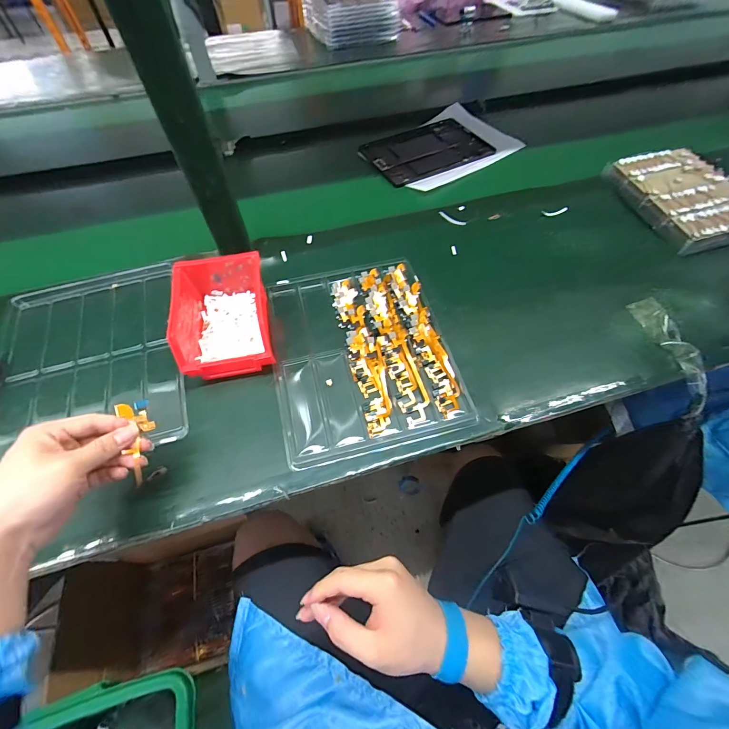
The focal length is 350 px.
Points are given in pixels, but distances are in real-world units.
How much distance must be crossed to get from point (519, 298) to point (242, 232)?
0.433 m

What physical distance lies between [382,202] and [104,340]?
1.674 feet

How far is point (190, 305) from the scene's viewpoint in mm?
450

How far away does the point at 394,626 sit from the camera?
283 millimetres

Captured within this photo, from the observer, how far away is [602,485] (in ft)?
2.098

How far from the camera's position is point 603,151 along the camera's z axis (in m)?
1.018

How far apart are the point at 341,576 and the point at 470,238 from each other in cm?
54.3

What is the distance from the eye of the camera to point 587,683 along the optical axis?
0.980 feet

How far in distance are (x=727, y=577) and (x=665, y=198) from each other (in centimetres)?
111.2

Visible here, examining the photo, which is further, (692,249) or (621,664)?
(692,249)

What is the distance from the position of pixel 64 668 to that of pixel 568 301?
1.097 m

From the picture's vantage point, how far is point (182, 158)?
399 millimetres

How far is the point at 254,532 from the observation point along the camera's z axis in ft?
1.962

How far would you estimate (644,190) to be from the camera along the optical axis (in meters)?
0.607

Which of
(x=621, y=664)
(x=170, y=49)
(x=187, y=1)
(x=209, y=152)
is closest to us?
(x=621, y=664)

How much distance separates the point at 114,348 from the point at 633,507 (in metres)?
0.849

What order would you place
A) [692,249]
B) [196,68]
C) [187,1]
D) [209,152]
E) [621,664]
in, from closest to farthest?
[621,664] → [209,152] → [692,249] → [187,1] → [196,68]

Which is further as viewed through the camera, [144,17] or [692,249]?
[692,249]

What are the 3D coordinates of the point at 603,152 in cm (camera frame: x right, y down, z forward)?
(69.4, -61.8, 101.7)

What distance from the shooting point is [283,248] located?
548 millimetres

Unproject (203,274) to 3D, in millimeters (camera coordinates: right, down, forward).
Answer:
(-215, -120, 467)

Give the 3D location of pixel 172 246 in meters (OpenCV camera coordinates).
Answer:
(-0.379, -0.232, 0.689)
